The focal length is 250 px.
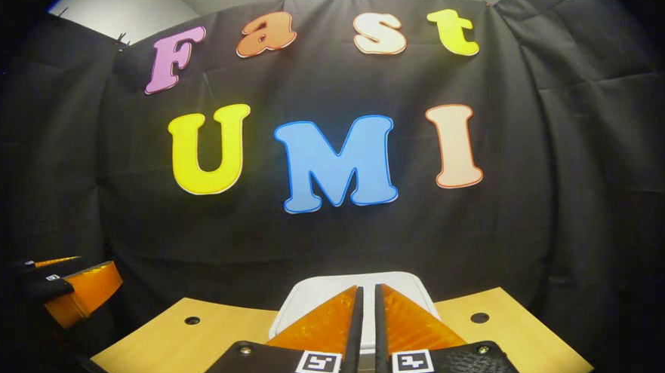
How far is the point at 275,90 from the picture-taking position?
69.0cm

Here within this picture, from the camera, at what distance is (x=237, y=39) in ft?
2.120

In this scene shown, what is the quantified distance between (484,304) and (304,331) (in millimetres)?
736

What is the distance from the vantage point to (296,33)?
68.1cm

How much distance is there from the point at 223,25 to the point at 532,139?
120.2 cm

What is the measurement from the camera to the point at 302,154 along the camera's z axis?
0.669 meters

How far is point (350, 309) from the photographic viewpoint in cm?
11.4

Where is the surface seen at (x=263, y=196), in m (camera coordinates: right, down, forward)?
(-0.203, 0.033, 0.693)

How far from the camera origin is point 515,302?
502mm

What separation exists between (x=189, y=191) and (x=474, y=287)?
100.4 centimetres

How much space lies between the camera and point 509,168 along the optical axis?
2.087 ft

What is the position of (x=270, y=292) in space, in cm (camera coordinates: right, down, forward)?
(-21.3, 38.4, 69.8)

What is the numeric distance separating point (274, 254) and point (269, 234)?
0.070 m

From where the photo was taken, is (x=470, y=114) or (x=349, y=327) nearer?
(x=349, y=327)

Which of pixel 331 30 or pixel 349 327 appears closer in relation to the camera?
pixel 349 327

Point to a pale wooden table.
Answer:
(181,347)

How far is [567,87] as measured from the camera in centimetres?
47.5

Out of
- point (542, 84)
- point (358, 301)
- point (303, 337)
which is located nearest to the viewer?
point (303, 337)
